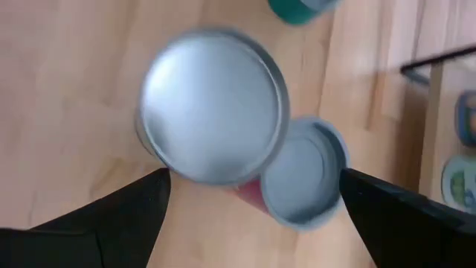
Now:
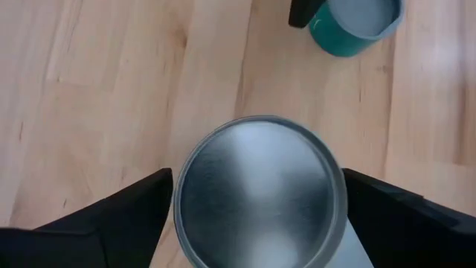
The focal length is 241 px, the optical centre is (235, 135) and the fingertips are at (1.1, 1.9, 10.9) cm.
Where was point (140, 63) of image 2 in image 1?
out of view
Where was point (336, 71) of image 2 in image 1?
[285, 36]
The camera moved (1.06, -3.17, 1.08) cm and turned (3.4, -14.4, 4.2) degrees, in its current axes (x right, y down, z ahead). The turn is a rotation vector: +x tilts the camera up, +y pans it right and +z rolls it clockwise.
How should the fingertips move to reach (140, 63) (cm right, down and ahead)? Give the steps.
In image 1: out of view, so can't triangulate
Depth ≈ 17.9 cm
Right of the camera = (x - centre x) * depth / focal length = (140 - 235) * 17.9 / 241 = -7.1 cm
Down from the camera = (y - centre y) * depth / focal length = (63 - 135) * 17.9 / 241 = -5.3 cm
Offset = (right, down, depth) - fingertips = (-7.1, -5.3, 17.9) - (1.1, 1.9, 10.9) = (-8.2, -7.2, 7.0) cm
Between the fingers? no
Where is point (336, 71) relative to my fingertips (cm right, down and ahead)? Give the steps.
In image 1: (285, 36)
Lens distortion: small
With the camera's turn undone = (285, 36) rotated by (-3.4, 14.4, -4.2) degrees = (343, 39)
Shift in y = 39 - 71 = -32 px
Pixels from centre = 39 - 135 = -96 px
Depth = (focal length * move down - pixels from centre * move ahead) / shift = (241 * (-3.17) - (-96) * 1.08) / (-32) = (-763.97 - (-103.68)) / (-32) = -660.29 / (-32) = 20.6 cm
Right of the camera = (x - centre x) * depth / focal length = (336 - 235) * 20.6 / 241 = 8.6 cm
Down from the camera = (y - centre y) * depth / focal length = (71 - 135) * 20.6 / 241 = -5.5 cm
Offset = (right, down, depth) - fingertips = (8.6, -5.5, 20.6) - (1.1, 1.9, 10.9) = (7.5, -7.4, 9.7) cm
Between the fingers? no
